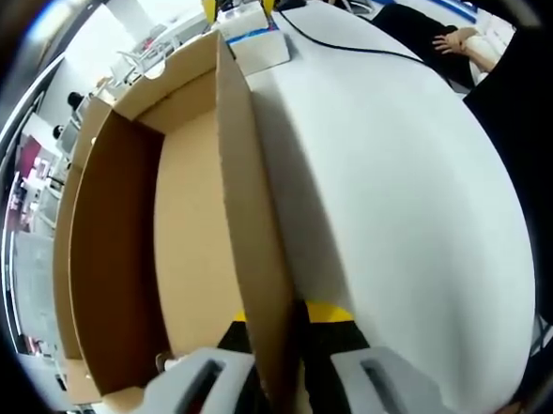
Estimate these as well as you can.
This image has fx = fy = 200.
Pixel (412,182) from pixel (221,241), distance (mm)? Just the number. 159
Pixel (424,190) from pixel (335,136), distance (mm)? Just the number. 86
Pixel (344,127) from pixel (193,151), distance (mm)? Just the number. 153
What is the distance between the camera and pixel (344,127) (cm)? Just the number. 15.7
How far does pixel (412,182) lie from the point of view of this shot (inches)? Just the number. 4.9
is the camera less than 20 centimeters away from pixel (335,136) Yes.
